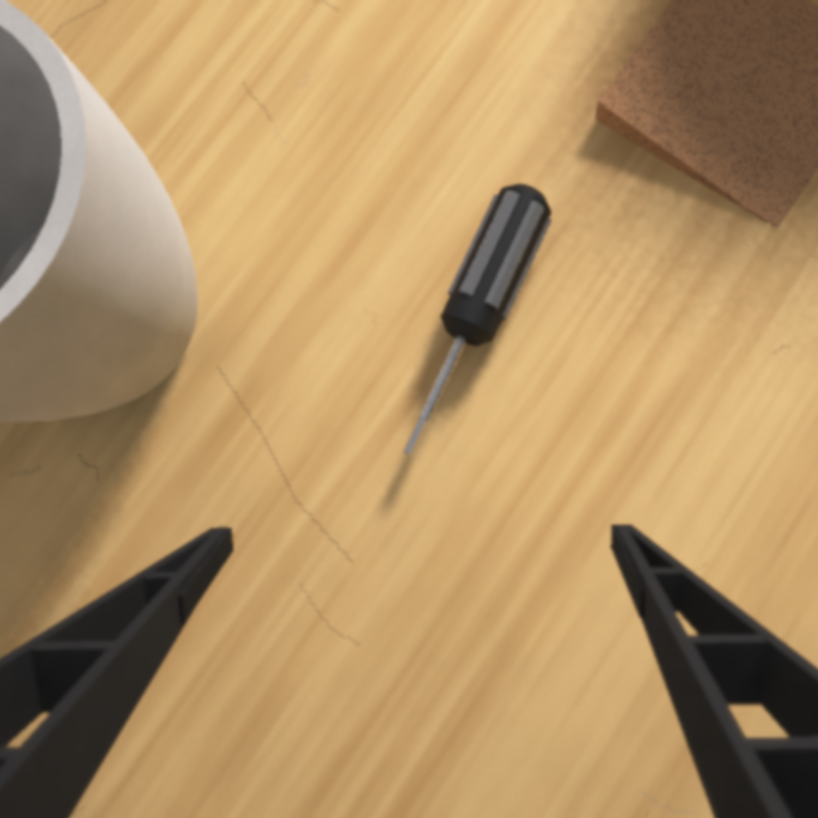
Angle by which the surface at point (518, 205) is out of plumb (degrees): 82
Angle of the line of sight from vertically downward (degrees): 14
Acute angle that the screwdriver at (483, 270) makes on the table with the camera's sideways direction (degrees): 65
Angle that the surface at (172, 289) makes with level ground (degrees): 81
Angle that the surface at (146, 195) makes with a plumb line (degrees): 4
